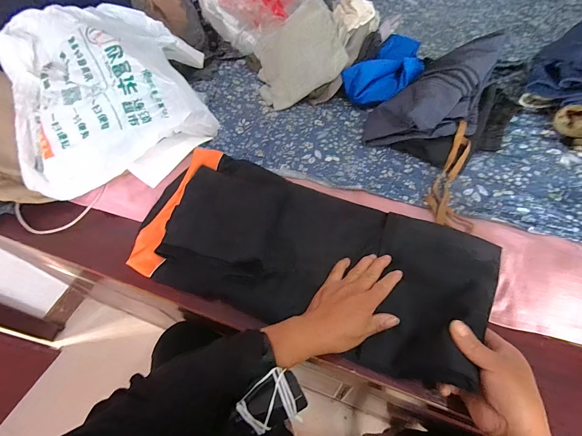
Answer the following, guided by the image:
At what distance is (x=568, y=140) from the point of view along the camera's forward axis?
527 millimetres

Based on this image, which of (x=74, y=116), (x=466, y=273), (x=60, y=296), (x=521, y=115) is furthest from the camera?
(x=60, y=296)

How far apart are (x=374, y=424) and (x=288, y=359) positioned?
2.542ft

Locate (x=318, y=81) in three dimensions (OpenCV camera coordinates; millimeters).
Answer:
(57, -289, 623)

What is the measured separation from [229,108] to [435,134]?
429mm

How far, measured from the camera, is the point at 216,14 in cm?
67.5

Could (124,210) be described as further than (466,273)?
Yes

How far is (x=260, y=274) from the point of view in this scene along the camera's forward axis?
0.414 metres

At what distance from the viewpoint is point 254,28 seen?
0.767m

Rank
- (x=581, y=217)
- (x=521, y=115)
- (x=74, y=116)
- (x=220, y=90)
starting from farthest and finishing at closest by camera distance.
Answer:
(x=220, y=90)
(x=521, y=115)
(x=74, y=116)
(x=581, y=217)

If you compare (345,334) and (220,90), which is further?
(220,90)

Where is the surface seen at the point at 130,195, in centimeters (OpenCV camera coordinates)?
(-28.4, -4.0, 52.3)

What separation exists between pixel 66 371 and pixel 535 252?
1.427m

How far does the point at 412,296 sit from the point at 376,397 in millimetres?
706

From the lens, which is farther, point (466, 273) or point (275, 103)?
point (275, 103)

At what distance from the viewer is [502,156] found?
521mm

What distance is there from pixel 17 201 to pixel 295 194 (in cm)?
51.6

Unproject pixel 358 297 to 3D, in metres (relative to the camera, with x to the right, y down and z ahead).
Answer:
(0.084, 0.099, 0.369)

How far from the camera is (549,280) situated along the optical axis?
0.373 meters

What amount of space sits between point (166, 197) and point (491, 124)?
23.11 inches

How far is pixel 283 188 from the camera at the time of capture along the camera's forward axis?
1.559ft

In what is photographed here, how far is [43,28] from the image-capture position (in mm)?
545

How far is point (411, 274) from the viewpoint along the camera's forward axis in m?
0.399
